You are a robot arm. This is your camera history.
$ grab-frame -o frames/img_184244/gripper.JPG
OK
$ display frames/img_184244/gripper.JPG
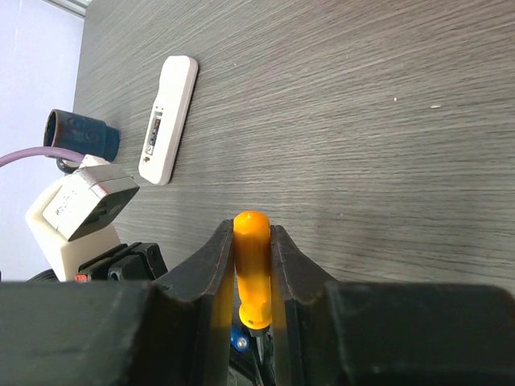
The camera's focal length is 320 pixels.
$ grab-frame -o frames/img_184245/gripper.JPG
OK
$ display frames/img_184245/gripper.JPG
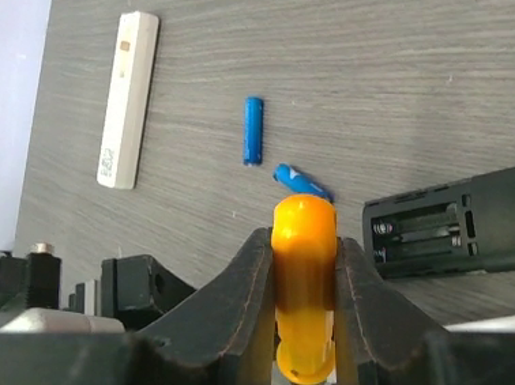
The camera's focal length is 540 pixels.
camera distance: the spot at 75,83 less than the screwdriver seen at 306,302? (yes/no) no
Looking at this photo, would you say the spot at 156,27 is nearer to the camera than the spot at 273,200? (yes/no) no
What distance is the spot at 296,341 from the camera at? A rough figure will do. 14 centimetres
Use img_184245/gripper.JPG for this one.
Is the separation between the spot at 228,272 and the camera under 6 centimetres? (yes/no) no
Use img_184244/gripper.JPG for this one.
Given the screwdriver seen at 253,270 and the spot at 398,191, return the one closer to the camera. the screwdriver seen at 253,270
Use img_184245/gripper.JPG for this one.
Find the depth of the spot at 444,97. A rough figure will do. 23 centimetres
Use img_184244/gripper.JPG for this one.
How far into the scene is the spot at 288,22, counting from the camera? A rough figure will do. 23 centimetres
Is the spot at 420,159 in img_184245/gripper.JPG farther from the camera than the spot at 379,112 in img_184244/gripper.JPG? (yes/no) yes
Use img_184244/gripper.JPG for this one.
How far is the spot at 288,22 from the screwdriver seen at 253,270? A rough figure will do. 19 centimetres
